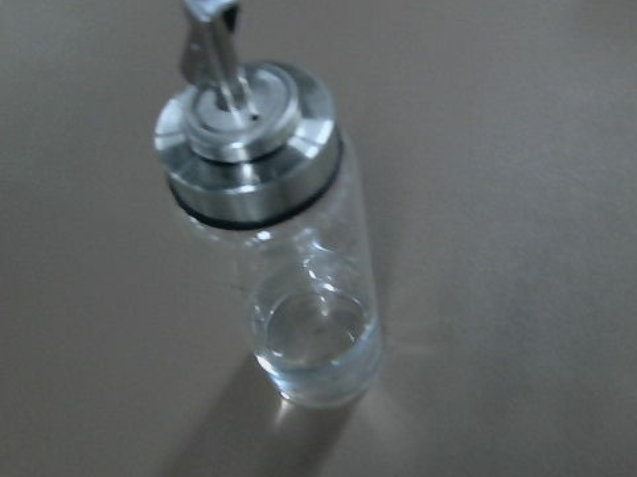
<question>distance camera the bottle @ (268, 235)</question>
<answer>18.9 cm.</answer>
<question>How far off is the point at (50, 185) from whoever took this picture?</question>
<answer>38.5 cm.</answer>
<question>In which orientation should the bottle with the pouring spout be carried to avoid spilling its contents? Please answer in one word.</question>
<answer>Upright</answer>
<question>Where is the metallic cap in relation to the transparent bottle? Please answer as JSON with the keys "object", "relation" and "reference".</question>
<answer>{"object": "metallic cap", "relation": "on", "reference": "transparent bottle"}</answer>
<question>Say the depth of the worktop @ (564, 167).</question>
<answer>33.9 cm.</answer>
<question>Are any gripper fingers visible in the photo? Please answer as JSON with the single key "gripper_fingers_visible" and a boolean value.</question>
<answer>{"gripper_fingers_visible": false}</answer>
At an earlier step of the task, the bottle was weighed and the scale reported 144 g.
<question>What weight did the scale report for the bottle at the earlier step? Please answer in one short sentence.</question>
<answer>The scale reported a weight of 144 g.</answer>
